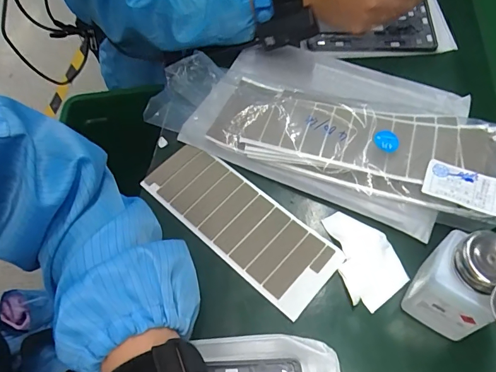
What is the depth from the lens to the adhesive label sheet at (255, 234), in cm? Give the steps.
Edges: (170, 156), (320, 290)
Real span parallel to the image plane ≈ 20.2 cm
Apparent span = √((320 − 170)² + (290 − 156)²) = 201 px
Focal length ≈ 390 px
Depth = focal length × real span / apparent span = 390 × 20.2 / 201 = 39.2 cm
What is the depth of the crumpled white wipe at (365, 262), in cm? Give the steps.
Edges: (337, 211), (386, 302)
Real span parallel to the image plane ≈ 9.6 cm
Apparent span = √((386 − 337)² + (302 − 211)²) = 103 px
Depth = focal length × real span / apparent span = 390 × 9.6 / 103 = 36.3 cm
